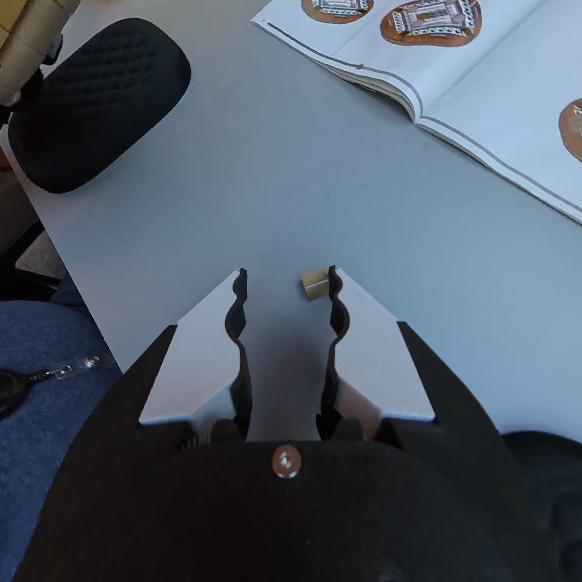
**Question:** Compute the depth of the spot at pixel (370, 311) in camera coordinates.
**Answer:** 9.8 cm

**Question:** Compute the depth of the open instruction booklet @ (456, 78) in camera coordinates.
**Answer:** 16.8 cm

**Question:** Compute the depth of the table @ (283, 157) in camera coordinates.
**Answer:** 18.8 cm

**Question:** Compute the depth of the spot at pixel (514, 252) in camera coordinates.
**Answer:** 14.1 cm

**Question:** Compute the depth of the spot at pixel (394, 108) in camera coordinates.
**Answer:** 17.8 cm

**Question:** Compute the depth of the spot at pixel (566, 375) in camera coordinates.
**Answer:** 12.4 cm

